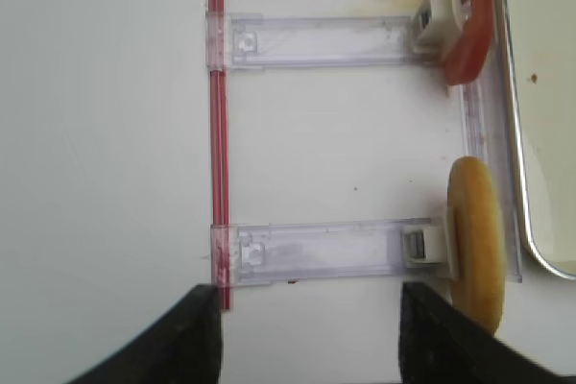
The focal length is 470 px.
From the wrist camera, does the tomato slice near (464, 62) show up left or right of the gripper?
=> right
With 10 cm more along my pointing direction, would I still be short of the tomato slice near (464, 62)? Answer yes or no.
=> yes
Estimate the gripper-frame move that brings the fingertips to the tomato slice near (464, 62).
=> 9.1 cm to the right, 4.9 cm up, 18.1 cm forward
